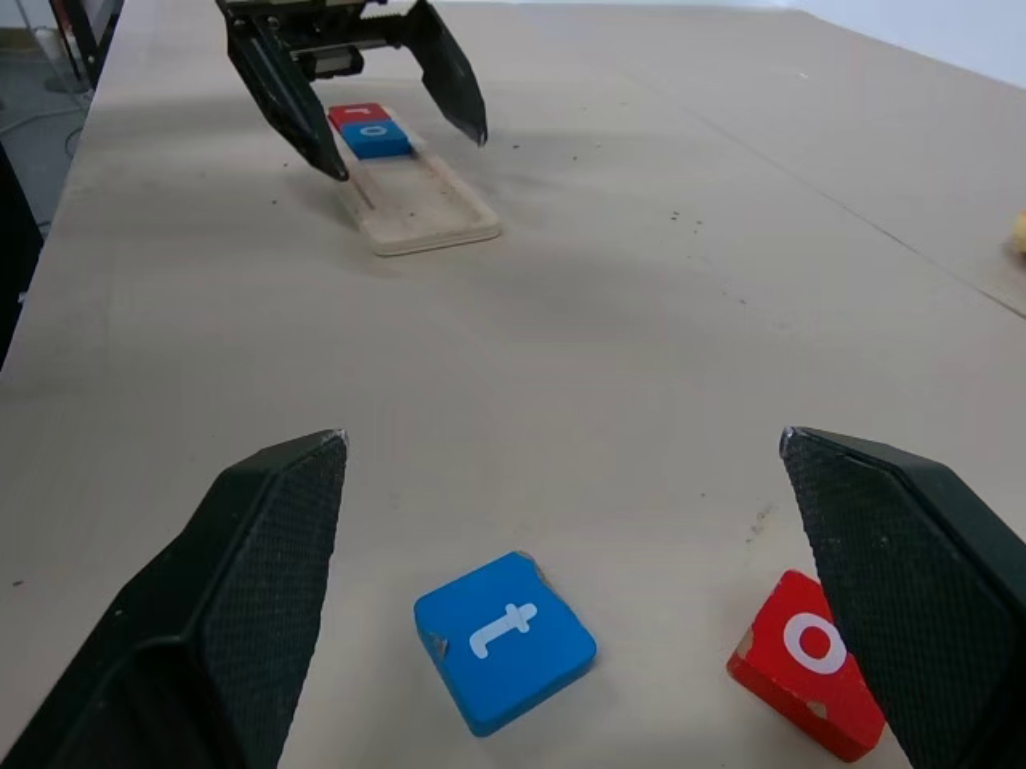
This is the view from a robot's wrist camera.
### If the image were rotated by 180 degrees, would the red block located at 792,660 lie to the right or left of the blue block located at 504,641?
left

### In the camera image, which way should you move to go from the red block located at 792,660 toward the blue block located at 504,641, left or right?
left

